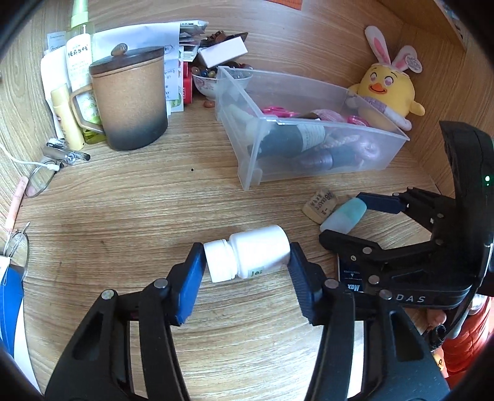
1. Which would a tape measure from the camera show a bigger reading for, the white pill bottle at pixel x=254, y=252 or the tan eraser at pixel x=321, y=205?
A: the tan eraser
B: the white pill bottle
A
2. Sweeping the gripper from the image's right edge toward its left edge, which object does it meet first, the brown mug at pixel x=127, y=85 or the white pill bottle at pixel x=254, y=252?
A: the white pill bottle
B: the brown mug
A
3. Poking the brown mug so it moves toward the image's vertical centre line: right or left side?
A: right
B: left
B
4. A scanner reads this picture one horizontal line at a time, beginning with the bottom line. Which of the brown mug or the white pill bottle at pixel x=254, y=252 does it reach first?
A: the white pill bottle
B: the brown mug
A
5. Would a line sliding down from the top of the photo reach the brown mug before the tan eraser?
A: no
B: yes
B
